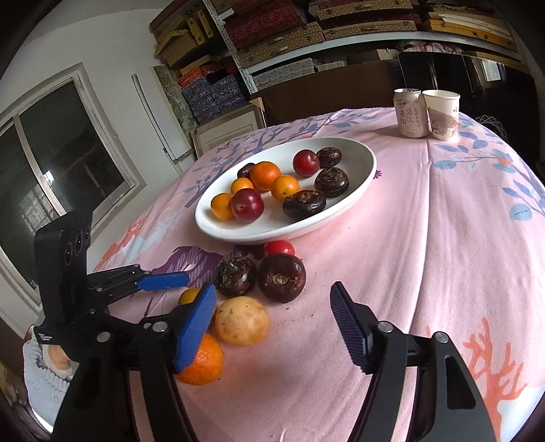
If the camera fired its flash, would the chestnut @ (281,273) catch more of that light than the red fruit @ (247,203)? yes
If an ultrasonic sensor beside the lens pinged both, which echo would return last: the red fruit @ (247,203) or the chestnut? the red fruit
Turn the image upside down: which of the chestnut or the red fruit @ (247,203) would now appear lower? the red fruit
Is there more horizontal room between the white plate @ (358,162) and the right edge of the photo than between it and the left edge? no
